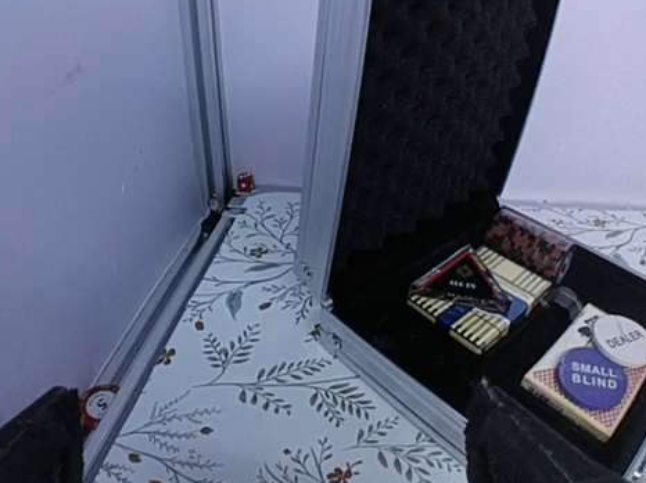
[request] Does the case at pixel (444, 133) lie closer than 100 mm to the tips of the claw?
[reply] no
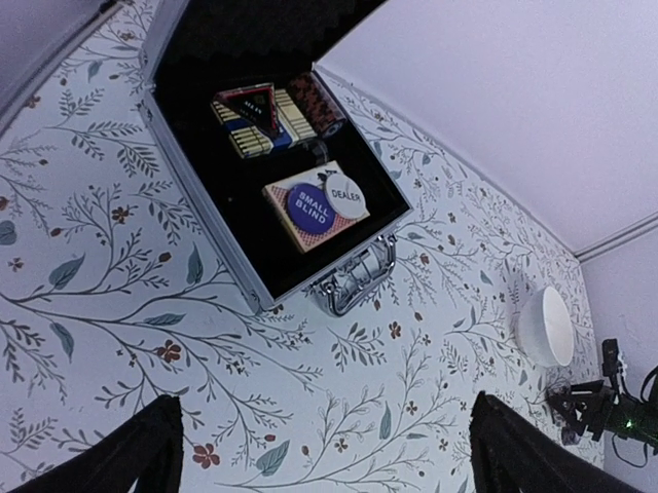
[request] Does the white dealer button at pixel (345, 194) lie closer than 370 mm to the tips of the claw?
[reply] yes
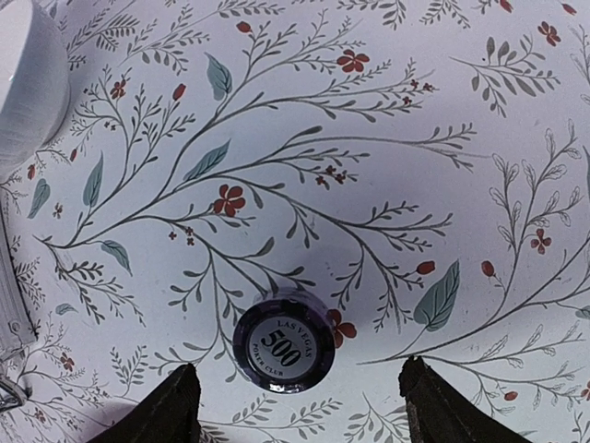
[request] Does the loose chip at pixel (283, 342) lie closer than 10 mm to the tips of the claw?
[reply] no
